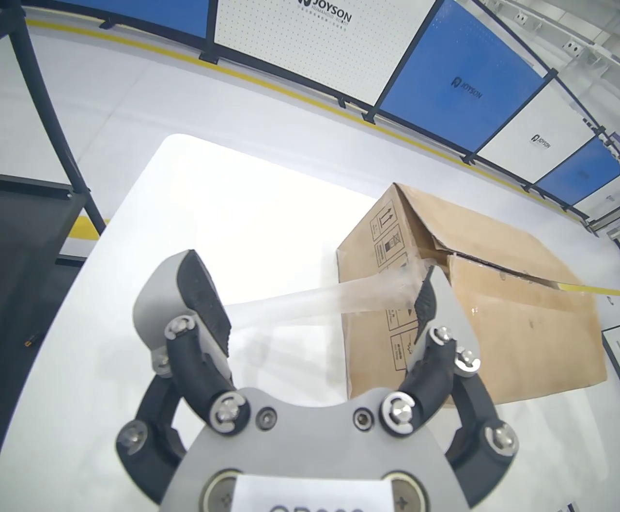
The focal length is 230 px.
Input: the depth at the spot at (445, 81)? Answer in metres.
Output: Approximately 1.969 metres
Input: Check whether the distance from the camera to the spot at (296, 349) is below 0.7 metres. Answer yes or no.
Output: Yes
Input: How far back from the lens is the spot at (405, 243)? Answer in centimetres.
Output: Approximately 24.3 centimetres
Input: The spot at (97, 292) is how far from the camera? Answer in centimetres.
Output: Approximately 24.3 centimetres
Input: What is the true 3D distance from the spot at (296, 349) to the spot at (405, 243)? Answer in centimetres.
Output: Approximately 18.8 centimetres
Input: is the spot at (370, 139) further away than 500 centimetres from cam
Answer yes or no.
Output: No
